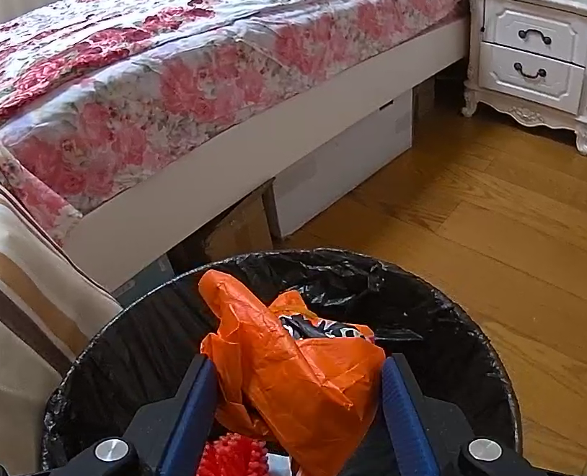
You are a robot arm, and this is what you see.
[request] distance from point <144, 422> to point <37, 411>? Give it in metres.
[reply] Around 0.199 metres, point to point.
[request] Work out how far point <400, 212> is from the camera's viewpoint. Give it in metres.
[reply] Around 1.243 metres.
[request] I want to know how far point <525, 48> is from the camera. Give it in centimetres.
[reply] Depth: 132.0 centimetres.
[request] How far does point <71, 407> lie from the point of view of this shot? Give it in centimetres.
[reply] I'd estimate 23.8 centimetres.
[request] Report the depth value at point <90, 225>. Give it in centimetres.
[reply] About 69.0 centimetres.
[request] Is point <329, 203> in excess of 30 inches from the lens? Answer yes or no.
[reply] yes
